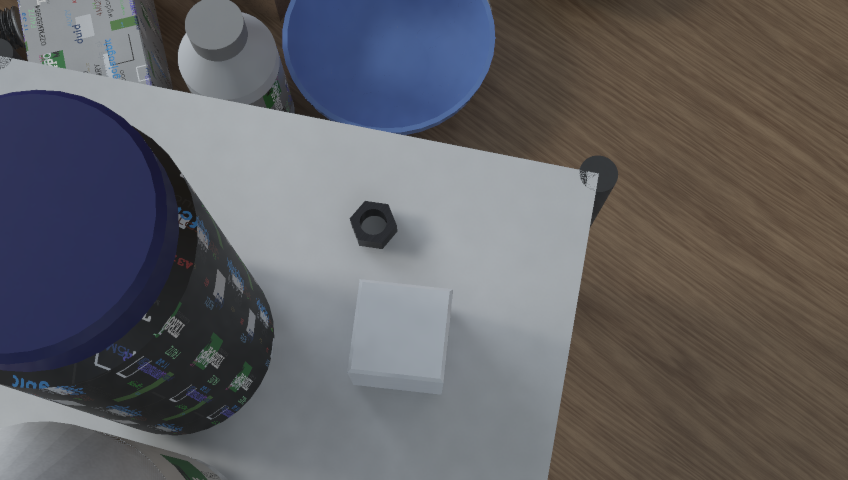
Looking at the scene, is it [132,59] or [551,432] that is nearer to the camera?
[551,432]

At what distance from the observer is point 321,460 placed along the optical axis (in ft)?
1.137

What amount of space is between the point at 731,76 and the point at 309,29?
0.268 metres

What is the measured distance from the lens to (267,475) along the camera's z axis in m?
0.345

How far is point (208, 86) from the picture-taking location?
0.504 metres

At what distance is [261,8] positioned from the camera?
0.603 meters

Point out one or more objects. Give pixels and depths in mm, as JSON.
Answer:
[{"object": "bottle", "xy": [232, 57], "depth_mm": 492}, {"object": "nut", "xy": [373, 211], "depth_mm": 368}]

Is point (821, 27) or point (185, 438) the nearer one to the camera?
point (185, 438)

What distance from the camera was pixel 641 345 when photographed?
0.549 meters

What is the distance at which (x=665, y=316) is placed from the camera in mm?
554

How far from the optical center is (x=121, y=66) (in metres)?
0.519

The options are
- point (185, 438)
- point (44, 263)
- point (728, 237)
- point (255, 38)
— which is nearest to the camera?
point (44, 263)

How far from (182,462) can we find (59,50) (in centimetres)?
31.5

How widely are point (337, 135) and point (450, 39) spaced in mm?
235

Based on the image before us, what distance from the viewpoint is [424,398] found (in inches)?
13.90

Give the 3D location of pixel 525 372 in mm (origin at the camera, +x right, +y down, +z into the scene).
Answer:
(38, 50, 356)

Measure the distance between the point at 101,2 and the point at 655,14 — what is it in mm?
341

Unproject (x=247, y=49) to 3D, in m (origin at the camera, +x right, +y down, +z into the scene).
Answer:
(-0.093, -0.100, 0.497)
